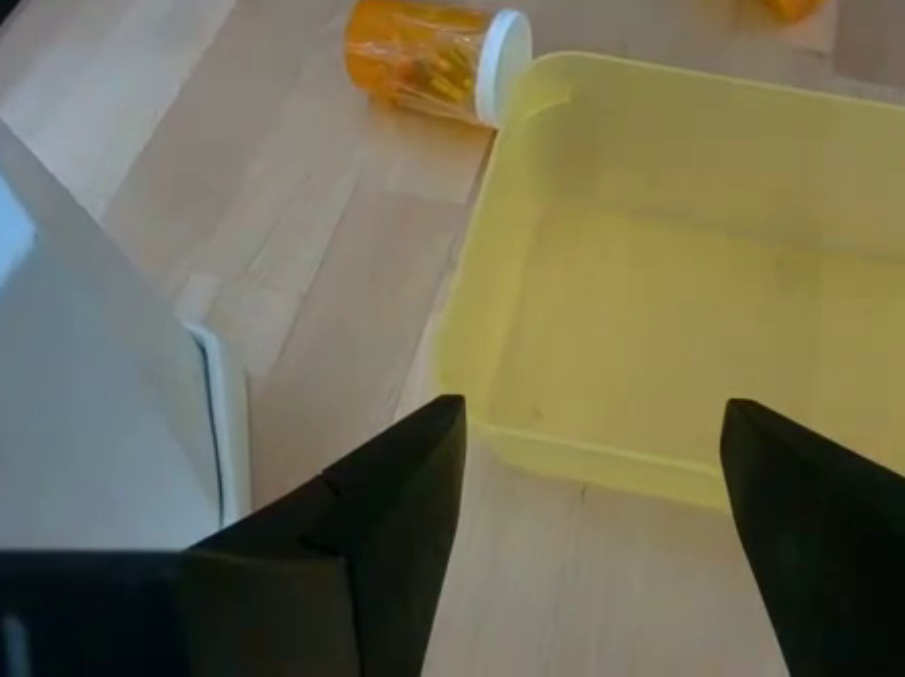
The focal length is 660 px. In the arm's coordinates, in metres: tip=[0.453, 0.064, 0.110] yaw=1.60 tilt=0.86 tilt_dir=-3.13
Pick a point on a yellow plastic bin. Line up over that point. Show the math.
Yellow plastic bin: at (853, 261)
Spot straight below the gripper: (563, 553)
Gap right in the picture ≈ 0.116 m
Gap up in the picture ≈ 0.108 m
Picture right, in the arm's axes = (cos(yaw), sin(yaw)) = (cos(1.60), sin(1.60)) = (-0.029, 1.000)
Picture up, in the arm's axes = (-sin(yaw), cos(yaw)) = (-1.000, -0.029)
Move = gap right * picture right + gap up * picture up = 0.116 * (-0.029, 1.000) + 0.108 * (-1.000, -0.029) = (-0.111, 0.113) m
Target = tip + move = (0.453, 0.064) + (-0.111, 0.113) = (0.342, 0.177) m
Length of the move = sqrt((-0.111)^2 + 0.113^2) = 0.158 m
Lined up before the move (within 0.02 m)? 0.158 >= 0.02, so no
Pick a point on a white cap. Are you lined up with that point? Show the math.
White cap: at (505, 47)
Spot straight below the gripper: (563, 553)
Gap right in the picture ≈ -0.021 m
Gap up in the picture ≈ 0.175 m
Picture right, in the arm's axes = (cos(yaw), sin(yaw)) = (cos(1.60), sin(1.60)) = (-0.029, 1.000)
Picture up, in the arm's axes = (-sin(yaw), cos(yaw)) = (-1.000, -0.029)
Move = gap right * picture right + gap up * picture up = -0.021 * (-0.029, 1.000) + 0.175 * (-1.000, -0.029) = (-0.174, -0.026) m
Target = tip + move = (0.453, 0.064) + (-0.174, -0.026) = (0.279, 0.038) m
Length of the move = sqrt((-0.174)^2 + (-0.026)^2) = 0.176 m
Lined up (within 0.02 m)? 0.176 >= 0.02, so no
